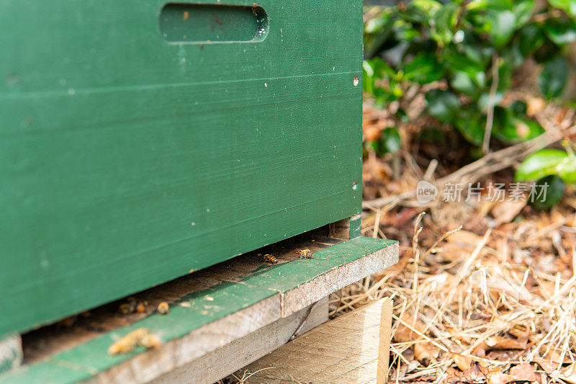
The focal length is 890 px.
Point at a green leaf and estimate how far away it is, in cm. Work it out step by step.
Position in the image: (540, 164)
Edge pixels: (515, 177), (565, 152)
Apparent size = √((565 - 515)² + (177 - 152)²) = 56 px
Actual size ≈ 7.6 cm
Depth = focal length · actual size / apparent size = 890 · 7.6 / 56 = 120.8 cm
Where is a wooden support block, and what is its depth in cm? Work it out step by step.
Position in the image: (334, 351)
Edge pixels: (236, 374), (389, 333)
Apparent size = √((389 - 236)² + (374 - 333)²) = 158 px
Actual size ≈ 15.8 cm
Depth = focal length · actual size / apparent size = 890 · 15.8 / 158 = 89.0 cm
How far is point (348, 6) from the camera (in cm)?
82.1
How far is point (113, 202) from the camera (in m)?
0.661
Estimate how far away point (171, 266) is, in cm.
69.9
